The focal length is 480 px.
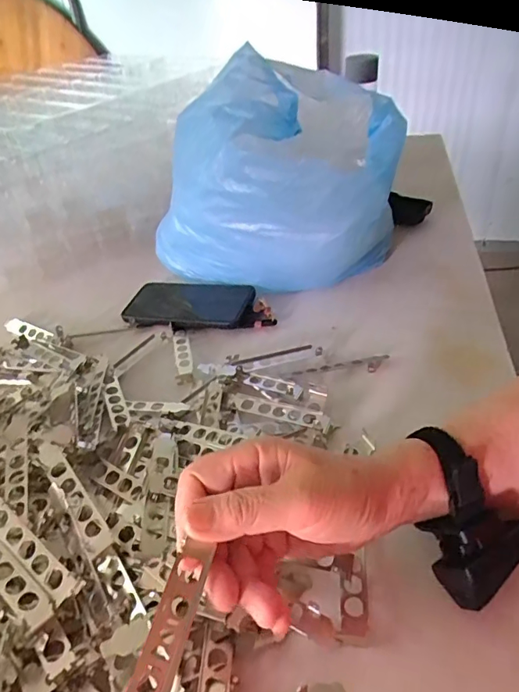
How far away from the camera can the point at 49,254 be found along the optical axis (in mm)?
678

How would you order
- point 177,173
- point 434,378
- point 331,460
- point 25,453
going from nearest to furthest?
point 331,460
point 25,453
point 434,378
point 177,173

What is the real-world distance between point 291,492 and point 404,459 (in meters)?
0.09

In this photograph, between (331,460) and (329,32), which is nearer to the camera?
(331,460)

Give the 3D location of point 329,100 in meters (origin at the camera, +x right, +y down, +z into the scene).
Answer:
(0.087, -0.307, 0.600)

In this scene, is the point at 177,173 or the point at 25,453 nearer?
the point at 25,453

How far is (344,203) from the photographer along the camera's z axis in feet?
1.52

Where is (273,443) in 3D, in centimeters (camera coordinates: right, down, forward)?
(0.8, 5.9, 29.0)

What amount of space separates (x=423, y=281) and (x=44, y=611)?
0.51m

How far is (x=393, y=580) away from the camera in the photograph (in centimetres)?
33.7

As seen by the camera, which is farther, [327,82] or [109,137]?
[109,137]

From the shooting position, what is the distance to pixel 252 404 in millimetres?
469

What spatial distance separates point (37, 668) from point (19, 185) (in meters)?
0.55

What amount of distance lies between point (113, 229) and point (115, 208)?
30mm

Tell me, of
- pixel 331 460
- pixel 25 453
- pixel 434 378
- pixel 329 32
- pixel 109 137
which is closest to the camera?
pixel 331 460

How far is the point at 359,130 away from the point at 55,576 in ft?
1.94

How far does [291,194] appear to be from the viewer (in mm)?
452

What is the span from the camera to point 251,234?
1.728 ft

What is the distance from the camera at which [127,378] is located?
515 millimetres

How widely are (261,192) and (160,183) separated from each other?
315mm

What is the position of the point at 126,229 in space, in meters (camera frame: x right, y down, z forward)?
(-0.202, -0.177, 0.729)

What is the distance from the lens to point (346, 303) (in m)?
0.58

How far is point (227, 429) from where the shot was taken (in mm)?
447
